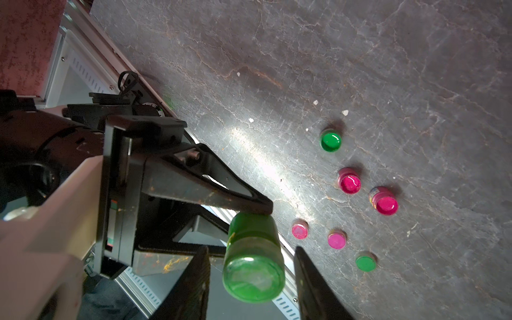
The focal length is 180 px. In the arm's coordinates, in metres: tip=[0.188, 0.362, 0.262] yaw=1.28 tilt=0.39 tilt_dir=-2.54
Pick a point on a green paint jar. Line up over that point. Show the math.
Green paint jar: pixel (253, 272)
Going straight down, the gripper lands at: (253, 259)
Offset right in the picture ≈ 0.001 m
Offset up in the picture ≈ -0.004 m
Picture right, in the arm's axes = (cos(yaw), sin(yaw)) = (cos(1.28), sin(1.28)) = (0.287, 0.958)
Picture up, in the arm's axes = (-sin(yaw), cos(yaw)) = (-0.958, 0.287)
Move = offset right × picture right + offset up × picture up = 0.001 × (0.287, 0.958) + (-0.004) × (-0.958, 0.287) = (0.004, 0.000) m
Goal = tip + move = (0.188, 0.362) + (0.004, 0.000) = (0.192, 0.362) m
Length of the move = √(0.004² + 0.000²) = 0.004 m
Already lined up (within 0.02 m)? 0.004 < 0.02, so yes
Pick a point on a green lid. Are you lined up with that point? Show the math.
Green lid: pixel (329, 137)
Going straight down, the gripper lands at: (253, 259)
Offset right in the picture ≈ 0.052 m
Offset up in the picture ≈ 0.036 m
Picture right, in the arm's axes = (cos(yaw), sin(yaw)) = (cos(1.28), sin(1.28)) = (0.287, 0.958)
Picture up, in the arm's axes = (-sin(yaw), cos(yaw)) = (-0.958, 0.287)
Move = offset right × picture right + offset up × picture up = 0.052 × (0.287, 0.958) + 0.036 × (-0.958, 0.287) = (-0.020, 0.060) m
Goal = tip + move = (0.188, 0.362) + (-0.020, 0.060) = (0.168, 0.422) m
Length of the move = √((-0.020)² + 0.060²) = 0.063 m
Lined up (within 0.02 m)? 0.063 ≥ 0.02, so no
